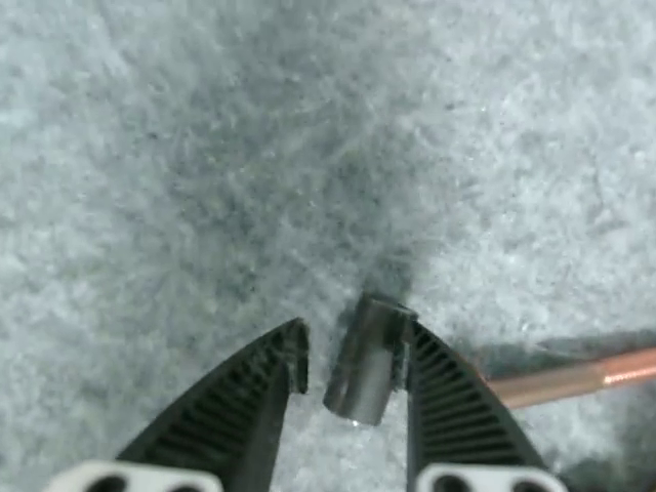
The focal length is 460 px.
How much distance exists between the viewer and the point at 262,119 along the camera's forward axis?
0.141m

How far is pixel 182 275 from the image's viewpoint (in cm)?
13.9

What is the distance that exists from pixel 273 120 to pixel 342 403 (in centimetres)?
8.6

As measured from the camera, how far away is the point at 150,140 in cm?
13.9

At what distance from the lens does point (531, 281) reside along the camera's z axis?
146mm

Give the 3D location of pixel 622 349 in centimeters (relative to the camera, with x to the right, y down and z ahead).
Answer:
(8.9, 3.2, 14.7)

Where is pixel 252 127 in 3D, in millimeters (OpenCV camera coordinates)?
(-27, -36, 141)

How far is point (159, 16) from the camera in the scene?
14.0cm

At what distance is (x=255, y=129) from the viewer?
0.141m

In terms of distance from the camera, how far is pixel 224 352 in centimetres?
13.9

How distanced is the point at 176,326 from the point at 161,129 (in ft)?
0.194

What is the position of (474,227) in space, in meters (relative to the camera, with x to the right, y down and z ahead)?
(0.042, -0.006, 0.145)

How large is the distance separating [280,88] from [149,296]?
0.244 ft

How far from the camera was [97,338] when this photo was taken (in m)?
0.137

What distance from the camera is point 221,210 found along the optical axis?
0.140 meters

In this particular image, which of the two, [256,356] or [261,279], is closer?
[256,356]

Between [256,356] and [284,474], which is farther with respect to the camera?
[284,474]

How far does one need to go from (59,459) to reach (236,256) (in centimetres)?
7.8

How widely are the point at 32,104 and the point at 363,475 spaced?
149 mm

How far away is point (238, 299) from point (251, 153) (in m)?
0.045

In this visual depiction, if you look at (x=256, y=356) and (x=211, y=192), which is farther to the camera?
(x=211, y=192)
